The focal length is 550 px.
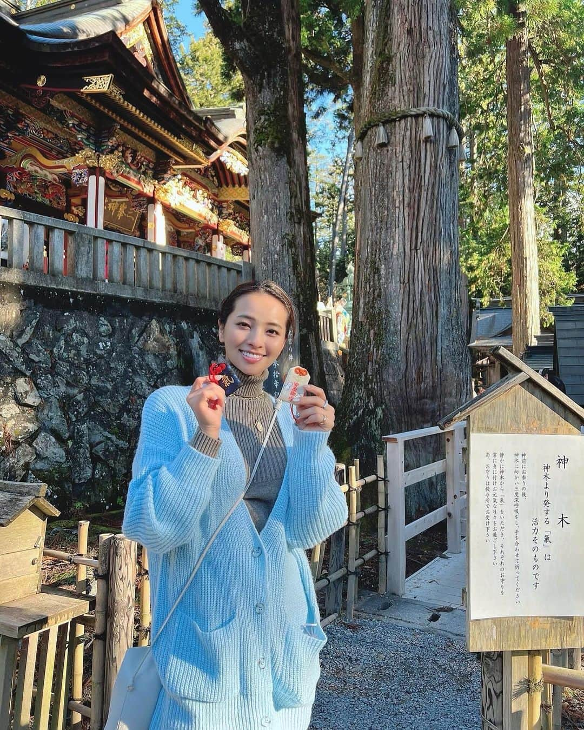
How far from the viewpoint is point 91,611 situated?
7.73 feet

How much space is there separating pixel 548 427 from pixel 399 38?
16.9 ft

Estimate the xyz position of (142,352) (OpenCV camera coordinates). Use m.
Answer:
(-1.92, -0.16, 7.12)

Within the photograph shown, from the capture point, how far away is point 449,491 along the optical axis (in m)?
4.93

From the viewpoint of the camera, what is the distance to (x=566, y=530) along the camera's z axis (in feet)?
5.82

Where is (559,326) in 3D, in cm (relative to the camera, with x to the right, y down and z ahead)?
(412, -59, 852)

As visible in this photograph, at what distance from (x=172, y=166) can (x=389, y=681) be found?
9.45 meters

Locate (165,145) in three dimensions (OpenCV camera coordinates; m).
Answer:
(-2.17, -3.75, 9.48)

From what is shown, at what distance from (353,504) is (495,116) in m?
12.1

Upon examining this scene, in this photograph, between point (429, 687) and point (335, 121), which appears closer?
point (429, 687)

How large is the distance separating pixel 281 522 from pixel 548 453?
3.19 ft

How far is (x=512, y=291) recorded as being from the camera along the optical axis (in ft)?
35.9

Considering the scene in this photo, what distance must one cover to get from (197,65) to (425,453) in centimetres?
2341

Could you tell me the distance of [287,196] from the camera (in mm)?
6812

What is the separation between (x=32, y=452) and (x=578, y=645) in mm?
5114

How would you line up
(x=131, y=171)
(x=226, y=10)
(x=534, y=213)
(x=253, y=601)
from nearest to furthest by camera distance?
(x=253, y=601), (x=226, y=10), (x=131, y=171), (x=534, y=213)

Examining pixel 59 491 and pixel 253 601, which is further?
pixel 59 491

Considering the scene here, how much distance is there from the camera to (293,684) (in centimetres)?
122

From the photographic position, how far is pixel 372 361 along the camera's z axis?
213 inches

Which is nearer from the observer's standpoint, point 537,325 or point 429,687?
point 429,687

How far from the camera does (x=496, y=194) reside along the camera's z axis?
13586 mm

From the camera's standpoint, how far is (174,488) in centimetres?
112

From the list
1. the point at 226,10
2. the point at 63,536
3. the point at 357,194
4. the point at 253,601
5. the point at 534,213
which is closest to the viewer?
the point at 253,601
